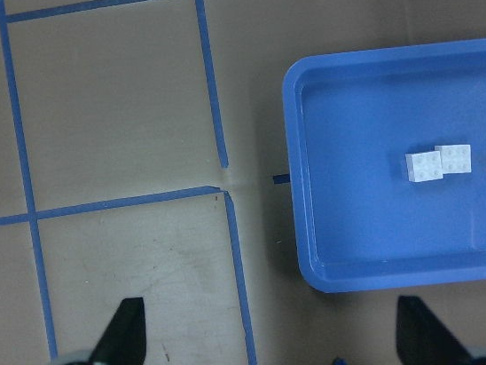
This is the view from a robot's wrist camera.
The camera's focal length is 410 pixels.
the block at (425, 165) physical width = 1.4 in.
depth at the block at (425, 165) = 18.4 in.
